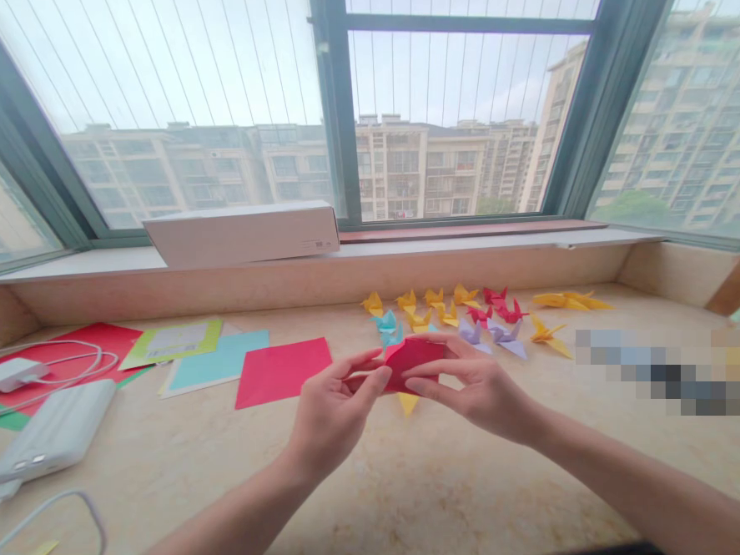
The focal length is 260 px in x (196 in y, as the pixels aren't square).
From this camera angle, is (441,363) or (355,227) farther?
(355,227)

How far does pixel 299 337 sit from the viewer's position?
52.4 centimetres

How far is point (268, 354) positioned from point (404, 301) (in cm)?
32.4

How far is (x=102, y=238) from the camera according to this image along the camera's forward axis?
756 mm

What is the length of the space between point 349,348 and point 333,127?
739mm

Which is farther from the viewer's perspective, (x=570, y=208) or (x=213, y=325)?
(x=570, y=208)

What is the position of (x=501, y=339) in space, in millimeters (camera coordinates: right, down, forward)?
(235, 148, 470)

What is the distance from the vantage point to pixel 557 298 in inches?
24.35

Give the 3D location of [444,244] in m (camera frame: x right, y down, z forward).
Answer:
(0.184, -0.107, 0.658)

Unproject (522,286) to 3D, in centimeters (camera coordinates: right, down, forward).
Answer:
(42.8, 3.5, 74.2)

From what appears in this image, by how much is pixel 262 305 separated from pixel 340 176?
522 mm

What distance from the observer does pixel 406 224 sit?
89.6 cm

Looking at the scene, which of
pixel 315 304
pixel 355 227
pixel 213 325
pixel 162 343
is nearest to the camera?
pixel 162 343

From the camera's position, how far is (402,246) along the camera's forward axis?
654 mm

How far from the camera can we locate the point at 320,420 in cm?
21.9

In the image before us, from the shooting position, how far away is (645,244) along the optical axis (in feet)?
2.252

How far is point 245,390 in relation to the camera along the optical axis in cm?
38.6

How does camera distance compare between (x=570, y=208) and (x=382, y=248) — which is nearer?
(x=382, y=248)

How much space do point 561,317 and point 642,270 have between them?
1.260ft

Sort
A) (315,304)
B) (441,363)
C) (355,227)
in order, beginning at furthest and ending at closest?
(355,227), (315,304), (441,363)

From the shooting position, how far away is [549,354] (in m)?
0.445

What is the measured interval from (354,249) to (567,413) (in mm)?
528

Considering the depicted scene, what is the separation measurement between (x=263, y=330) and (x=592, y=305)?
0.736 meters
